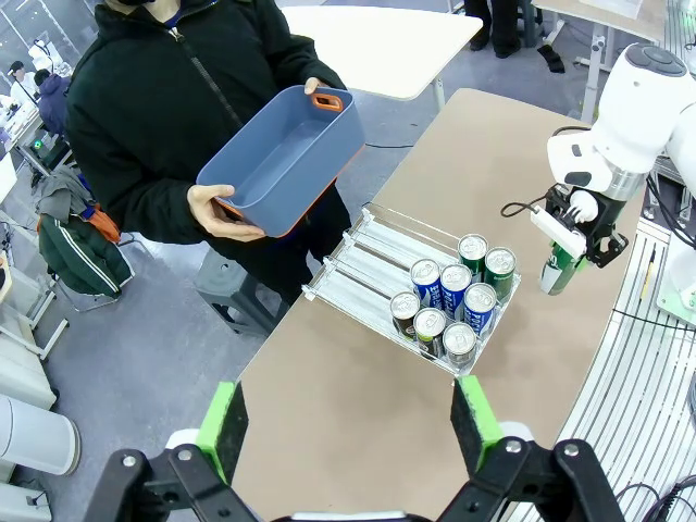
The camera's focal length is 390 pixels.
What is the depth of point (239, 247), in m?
0.922
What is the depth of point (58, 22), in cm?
302.0
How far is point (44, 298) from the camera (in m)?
2.486
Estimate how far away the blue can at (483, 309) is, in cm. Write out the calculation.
Actual size ≈ 4.7 cm
Edge pixels: (464, 309), (494, 309)
Apparent size = 494 − 464 = 30 px
Distance = focal length × actual size / apparent size = 390 × 4.7 / 30 = 61.1 cm
